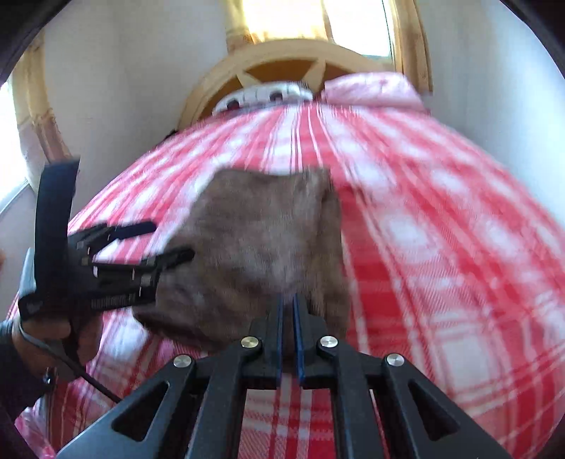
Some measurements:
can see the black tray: 0
garment visible: 1
the spot at pixel 442,256 distance from the bedspread @ 441,247 (inches): 0.6
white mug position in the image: Not in this picture
